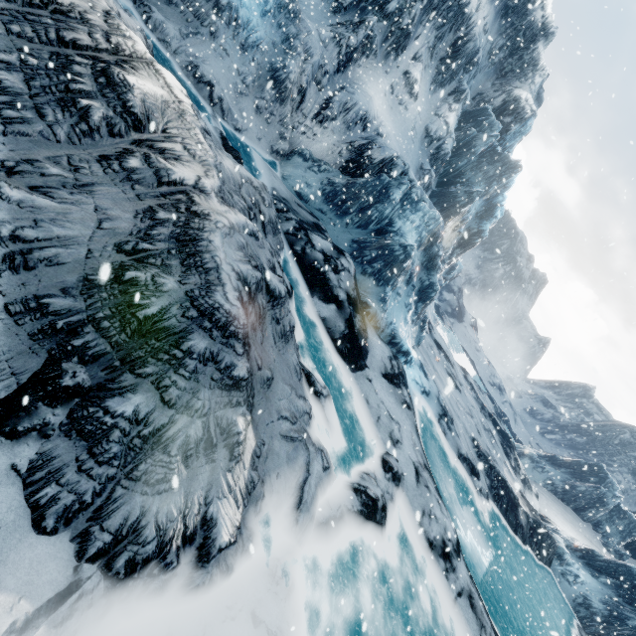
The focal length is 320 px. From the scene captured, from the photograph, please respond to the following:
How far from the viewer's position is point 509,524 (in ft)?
59.5

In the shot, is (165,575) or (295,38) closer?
(165,575)

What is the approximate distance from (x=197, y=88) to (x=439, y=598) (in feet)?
57.5

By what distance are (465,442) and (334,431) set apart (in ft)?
46.5

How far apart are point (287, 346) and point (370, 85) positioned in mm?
21308

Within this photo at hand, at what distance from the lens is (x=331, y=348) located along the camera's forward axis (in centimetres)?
1020

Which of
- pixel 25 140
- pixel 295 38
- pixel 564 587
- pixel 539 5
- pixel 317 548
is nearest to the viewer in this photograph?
pixel 25 140

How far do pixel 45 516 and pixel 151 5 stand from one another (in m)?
14.8

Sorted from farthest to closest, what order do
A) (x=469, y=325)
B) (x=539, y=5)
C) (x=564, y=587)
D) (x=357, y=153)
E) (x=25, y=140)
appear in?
(x=469, y=325), (x=539, y=5), (x=564, y=587), (x=357, y=153), (x=25, y=140)

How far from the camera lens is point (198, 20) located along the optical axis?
39.0 feet

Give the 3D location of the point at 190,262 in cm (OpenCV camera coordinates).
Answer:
(-179, -77, 445)

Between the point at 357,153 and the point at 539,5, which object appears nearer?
the point at 357,153

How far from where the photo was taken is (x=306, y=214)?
46.7 ft

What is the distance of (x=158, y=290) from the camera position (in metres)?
3.97

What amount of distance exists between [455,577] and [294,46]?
20.9 meters

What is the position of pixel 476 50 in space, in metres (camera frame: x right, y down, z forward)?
(14.34, -24.23, 28.77)

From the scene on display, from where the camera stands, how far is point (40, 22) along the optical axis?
4.98 m

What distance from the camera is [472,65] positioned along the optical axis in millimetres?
28656

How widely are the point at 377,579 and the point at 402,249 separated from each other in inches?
513

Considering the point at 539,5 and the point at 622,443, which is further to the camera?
the point at 622,443

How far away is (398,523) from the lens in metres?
8.52

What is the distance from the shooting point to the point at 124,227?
437cm

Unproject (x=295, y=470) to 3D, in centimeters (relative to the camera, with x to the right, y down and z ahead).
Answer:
(-42, 287, 598)
